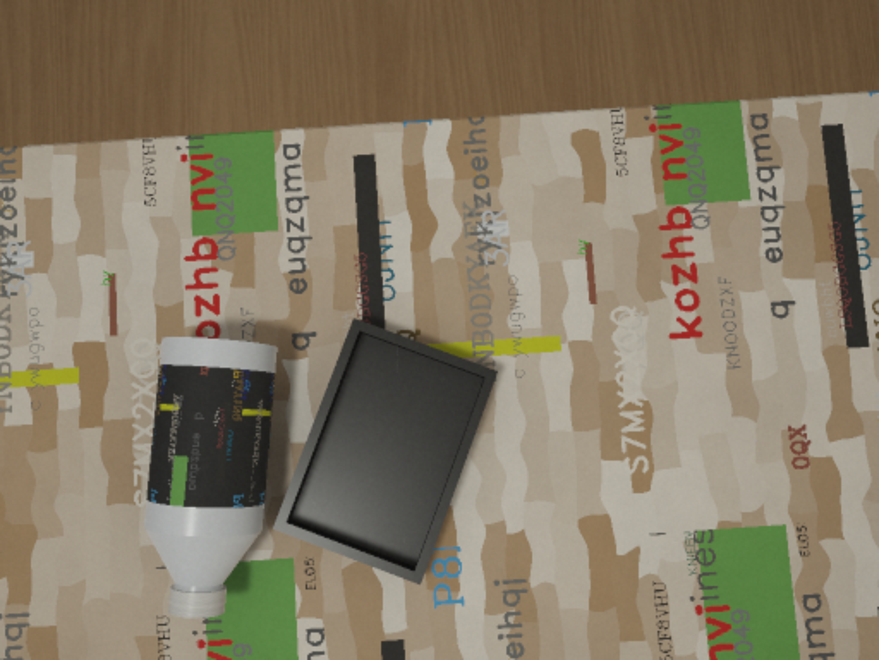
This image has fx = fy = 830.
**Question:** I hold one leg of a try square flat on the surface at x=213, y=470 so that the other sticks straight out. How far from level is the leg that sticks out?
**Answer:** about 71°

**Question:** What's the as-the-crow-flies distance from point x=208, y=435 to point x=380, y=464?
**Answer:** about 10.5 cm

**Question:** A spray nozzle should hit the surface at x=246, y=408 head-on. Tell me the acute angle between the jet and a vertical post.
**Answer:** about 47°

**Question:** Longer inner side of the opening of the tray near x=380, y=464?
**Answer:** about 11.7 cm

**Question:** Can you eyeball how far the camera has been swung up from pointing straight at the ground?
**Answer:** about 6°

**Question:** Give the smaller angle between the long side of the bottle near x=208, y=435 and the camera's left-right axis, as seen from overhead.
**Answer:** about 86°

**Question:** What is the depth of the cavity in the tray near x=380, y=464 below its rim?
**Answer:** about 1.5 cm

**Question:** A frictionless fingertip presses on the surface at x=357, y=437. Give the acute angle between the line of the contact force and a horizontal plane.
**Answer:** about 90°

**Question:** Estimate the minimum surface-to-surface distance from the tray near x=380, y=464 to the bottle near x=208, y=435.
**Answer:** about 0.6 cm

